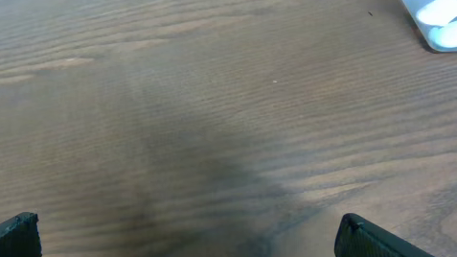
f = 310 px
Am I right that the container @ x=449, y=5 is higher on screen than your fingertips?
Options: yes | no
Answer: yes
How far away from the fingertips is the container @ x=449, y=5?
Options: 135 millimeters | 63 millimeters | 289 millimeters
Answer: 289 millimeters
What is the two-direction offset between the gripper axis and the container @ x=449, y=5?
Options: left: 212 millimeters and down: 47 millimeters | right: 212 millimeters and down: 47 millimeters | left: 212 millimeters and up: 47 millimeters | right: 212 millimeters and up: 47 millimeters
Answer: right: 212 millimeters and up: 47 millimeters
